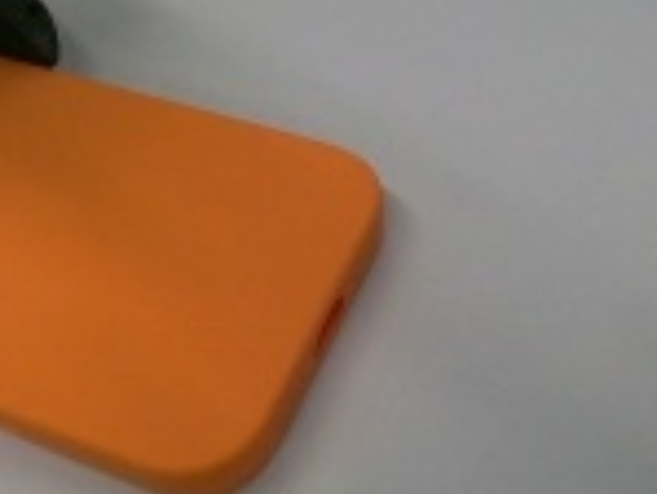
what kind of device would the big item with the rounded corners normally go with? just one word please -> phone
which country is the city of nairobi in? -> nairobi is in kenya.
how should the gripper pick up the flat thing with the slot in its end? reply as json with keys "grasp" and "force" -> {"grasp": "pinch it across two opposite side edges", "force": "gentle but firm"}
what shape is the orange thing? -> a flat rectangle with rounded corners
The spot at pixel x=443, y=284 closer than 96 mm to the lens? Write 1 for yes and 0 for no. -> 0
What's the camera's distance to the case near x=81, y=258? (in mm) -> 178 mm
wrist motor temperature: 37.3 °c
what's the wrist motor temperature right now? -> the wrist motor is at 37.3 °c.
